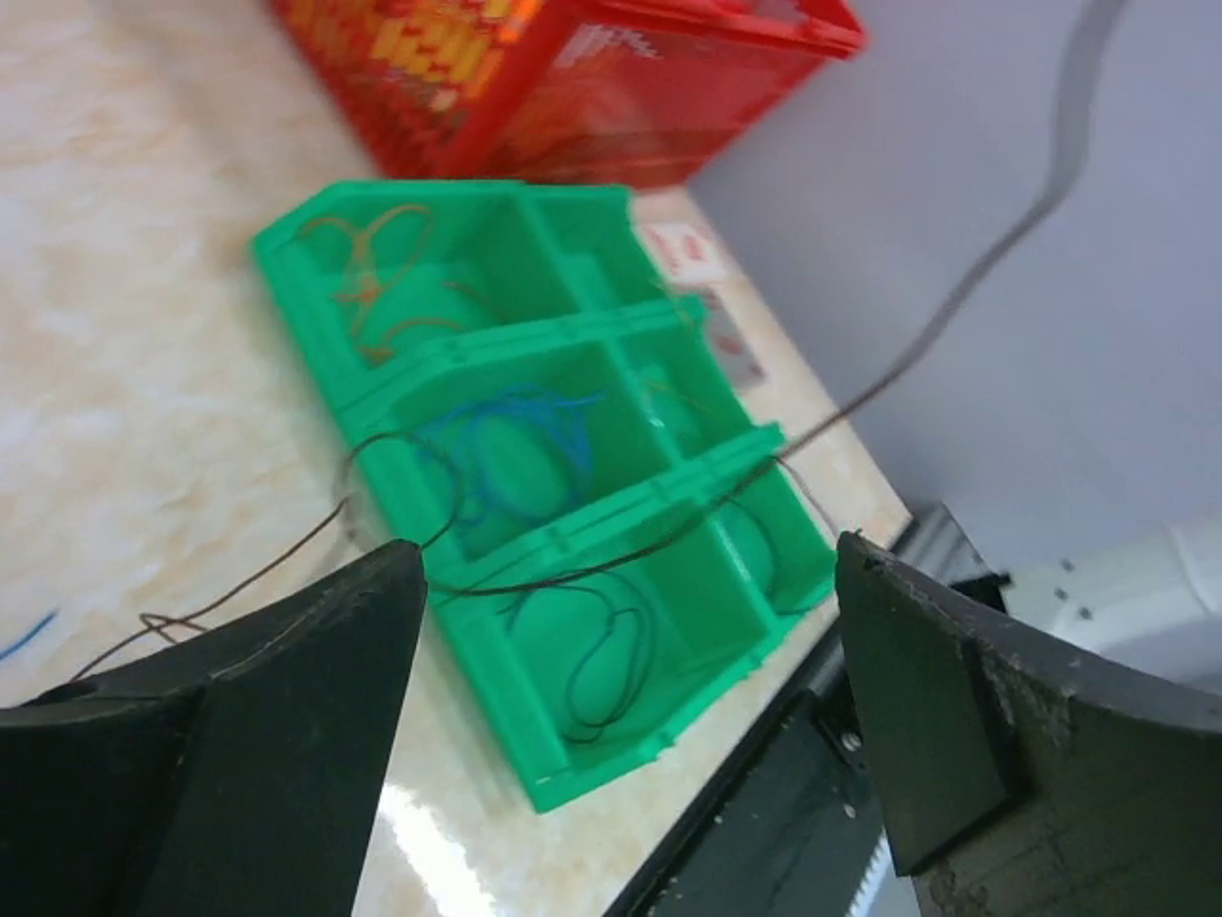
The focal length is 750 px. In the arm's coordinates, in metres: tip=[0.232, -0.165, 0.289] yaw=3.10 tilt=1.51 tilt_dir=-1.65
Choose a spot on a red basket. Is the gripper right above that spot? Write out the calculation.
Red basket: at (541, 90)
Where the gripper would land: (267, 796)
Error right in the picture ≈ 0.014 m
Error up in the picture ≈ 0.377 m
Picture right, in the arm's axes = (cos(yaw), sin(yaw)) = (cos(3.10), sin(3.10)) = (-0.999, 0.042)
Picture up, in the arm's axes = (-sin(yaw), cos(yaw)) = (-0.042, -0.999)
Move = error right * picture right + error up * picture up = 0.014 * (-0.999, 0.042) + 0.377 * (-0.042, -0.999) = (-0.030, -0.376) m
New position = tip + move = (0.232, -0.165) + (-0.030, -0.376) = (0.202, -0.541) m
Length of the move = sqrt((-0.030)^2 + (-0.376)^2) = 0.377 m
Lined up (within 0.02 m)? 0.377 >= 0.02, so no
